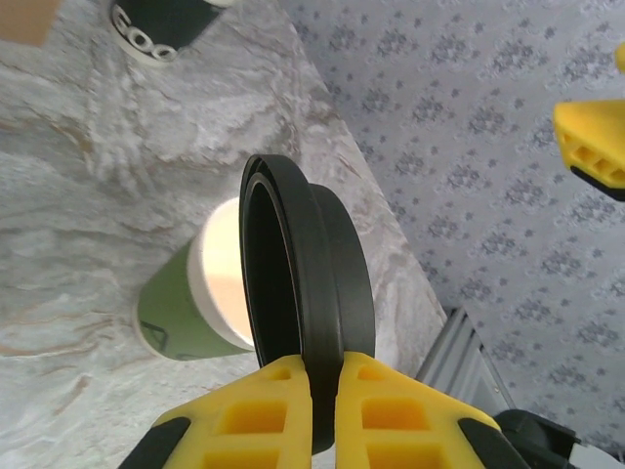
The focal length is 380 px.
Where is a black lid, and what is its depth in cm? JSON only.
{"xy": [303, 259], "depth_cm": 8.1}
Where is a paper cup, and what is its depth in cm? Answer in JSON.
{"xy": [191, 310], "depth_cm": 19.3}
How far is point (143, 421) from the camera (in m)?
0.235
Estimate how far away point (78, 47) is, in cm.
30.0
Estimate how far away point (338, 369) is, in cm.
8.2
